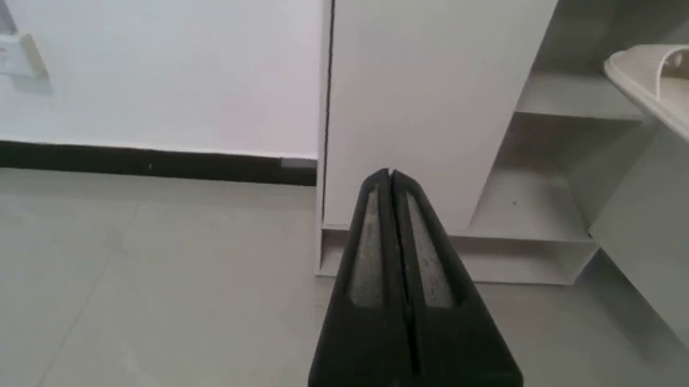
1. Compute the depth of the floor near [149, 296] in camera coordinates. Roughly is fine.
Somewhere near 69 centimeters.
2. Tell me the distance between the camera and the point at [358, 8]. Roughly is fine.
Depth: 43 centimeters.
3. how far away is the point at [358, 69] from the camera in this shot
Roughly is fine.
Depth: 48 centimeters.
4. Please estimate how far the floor near [149, 296] lies from the point at [201, 143]. Roughly is fine.
Straight line: 33 centimeters.
5. How far do you reckon the point at [261, 207] is from the point at [586, 17]? Roughly is fine.
Estimated: 70 centimeters.
6. Now find how far the point at [44, 361] is from the point at [358, 69]. Roughly is fine.
About 62 centimeters apart.
